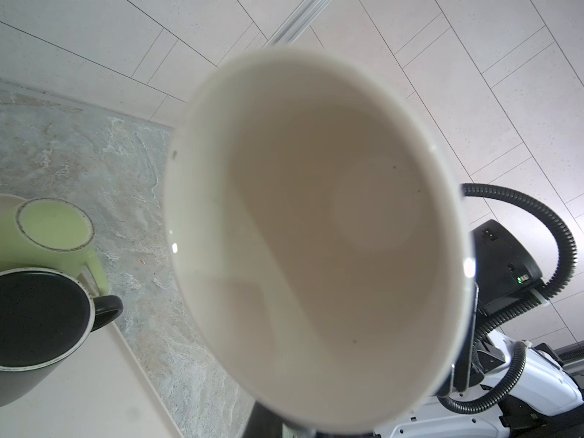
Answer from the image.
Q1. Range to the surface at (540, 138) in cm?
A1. The depth is 55.7 cm.

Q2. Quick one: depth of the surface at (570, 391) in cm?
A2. It's 27.9 cm away.

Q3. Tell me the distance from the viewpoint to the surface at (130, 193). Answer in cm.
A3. About 46.8 cm.

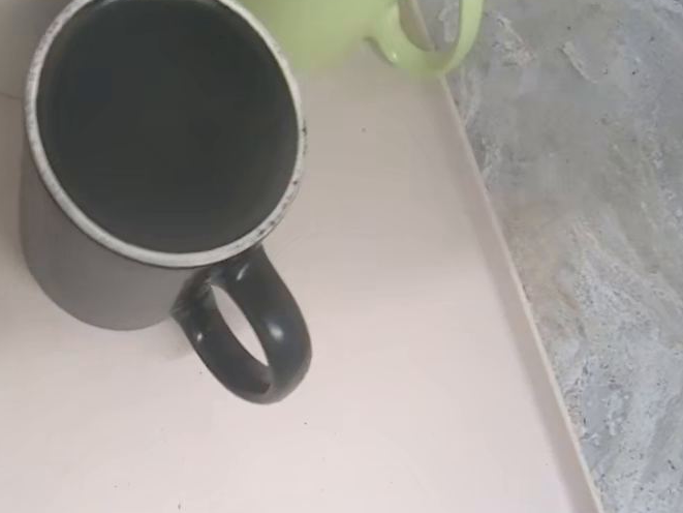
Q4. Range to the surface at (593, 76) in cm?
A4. The depth is 40.5 cm.

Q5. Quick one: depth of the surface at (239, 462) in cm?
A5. It's 27.1 cm away.

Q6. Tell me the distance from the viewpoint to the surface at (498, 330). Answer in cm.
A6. About 34.1 cm.

